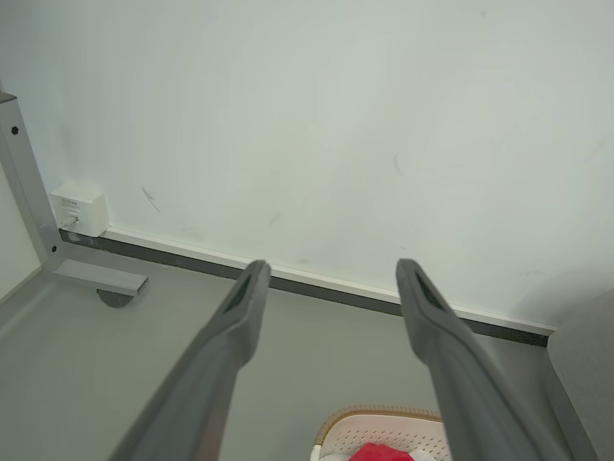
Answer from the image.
farther one between the spot at pixel [566, 45] and the spot at pixel [101, 86] - the spot at pixel [101, 86]
estimated depth of the spot at pixel [183, 86] - 556 millimeters
the spot at pixel [536, 217] z distance from camera - 584 millimeters
the spot at pixel [309, 202] to the spot at pixel [397, 171] dist - 182 millimeters
the spot at pixel [519, 226] distance to camera - 599 millimeters
measured distance the spot at pixel [566, 45] to the spot at pixel [183, 86] - 610 millimeters
the spot at pixel [309, 202] camera distance - 640 millimeters
